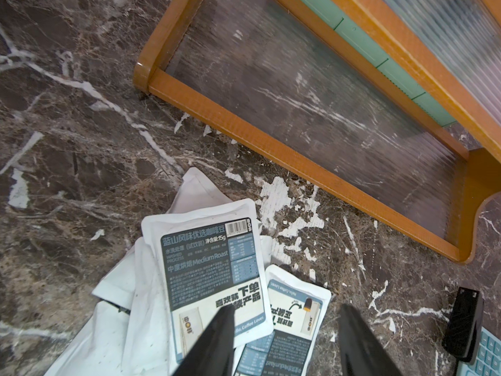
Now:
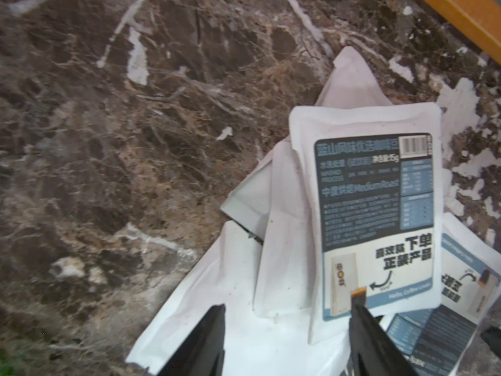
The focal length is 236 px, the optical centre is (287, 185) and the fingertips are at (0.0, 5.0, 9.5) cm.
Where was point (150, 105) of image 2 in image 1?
[29, 222]
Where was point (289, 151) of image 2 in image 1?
[145, 244]
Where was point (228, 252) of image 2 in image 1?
[98, 327]
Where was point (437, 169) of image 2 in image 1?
[256, 239]
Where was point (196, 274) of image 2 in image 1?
[68, 353]
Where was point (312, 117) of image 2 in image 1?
[159, 220]
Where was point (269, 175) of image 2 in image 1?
[133, 261]
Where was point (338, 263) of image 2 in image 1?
[184, 317]
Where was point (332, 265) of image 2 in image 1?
[180, 319]
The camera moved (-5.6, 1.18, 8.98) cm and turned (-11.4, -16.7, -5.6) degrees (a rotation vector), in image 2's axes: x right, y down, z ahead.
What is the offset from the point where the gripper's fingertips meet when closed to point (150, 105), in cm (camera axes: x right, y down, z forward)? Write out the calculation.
Match in image 1: (29, 222)
Lens distortion: small, but non-square pixels can throw off triangulation
Estimated depth ≈ 13.2 cm
Right of the camera ≈ -7.7 cm
Down from the camera ≈ -4.2 cm
From the fingertips = (right, down, depth) - fingertips = (-7.7, -4.2, 13.2) - (0.0, 5.0, 9.5) = (-7.7, -9.2, 3.7) cm
If I closed now, would that point be between the fingertips? no
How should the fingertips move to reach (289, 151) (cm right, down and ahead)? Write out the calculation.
Match in image 1: (145, 244)
Lens distortion: small
Without the rotation = (145, 244) rotated by (11.4, 16.7, 5.6) degrees = (227, 183)
Parallax in x = 227 - 289 = -62 px
Pixels from centre = 227 - 287 = -60 px
Depth = (focal length × move right - pixels from centre × move ahead) / parallax = (236 × (-5.6) - (-60) × 8.98) / (-62) = (-1321.6 - (-538.8)) / (-62) = -782.8 / (-62) = 12.6 cm
Right of the camera = (x - centre x) × depth / focal length = (289 - 287) × 12.6 / 236 = 0.1 cm
Down from the camera = (y - centre y) × depth / focal length = (151 - 185) × 12.6 / 236 = -1.8 cm
From the fingertips = (right, down, depth) - fingertips = (0.1, -1.8, 12.6) - (0.0, 5.0, 9.5) = (0.1, -6.8, 3.1) cm
If I closed now, would that point be between the fingertips? no
